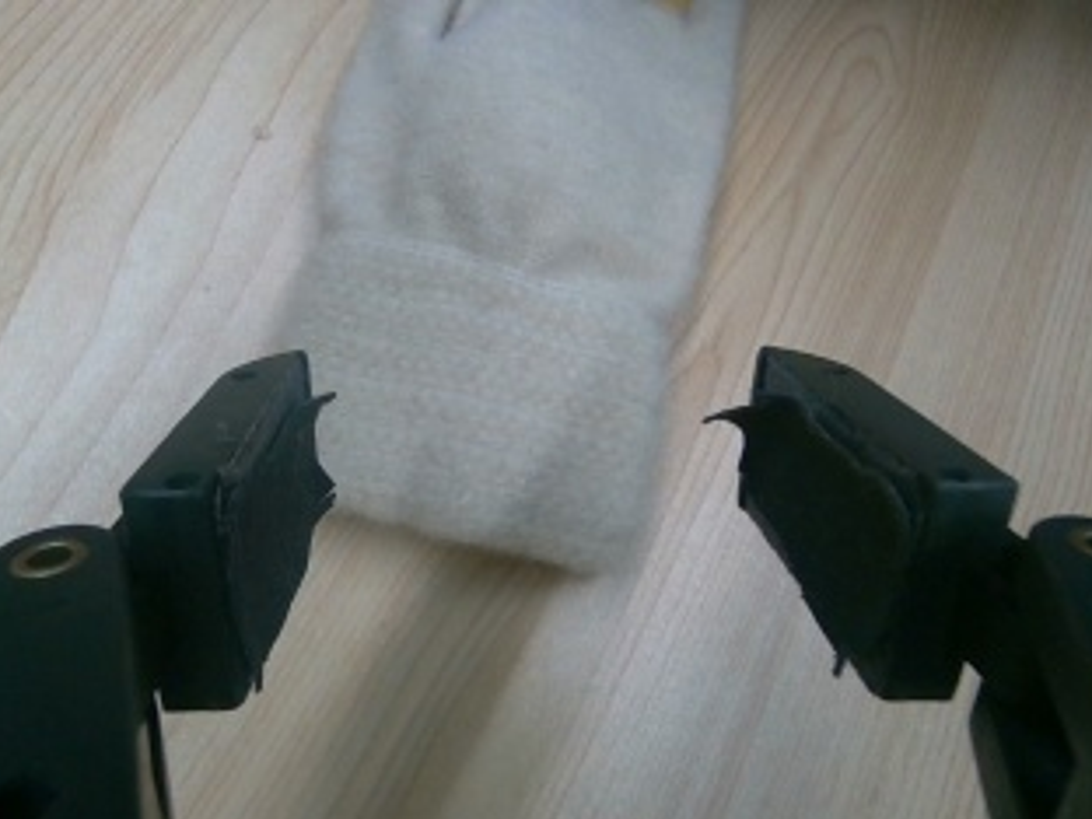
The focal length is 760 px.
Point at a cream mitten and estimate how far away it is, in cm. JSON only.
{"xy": [530, 113], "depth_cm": 15.1}
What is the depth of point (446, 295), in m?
0.14
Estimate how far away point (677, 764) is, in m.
0.14
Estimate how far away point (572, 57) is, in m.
0.16
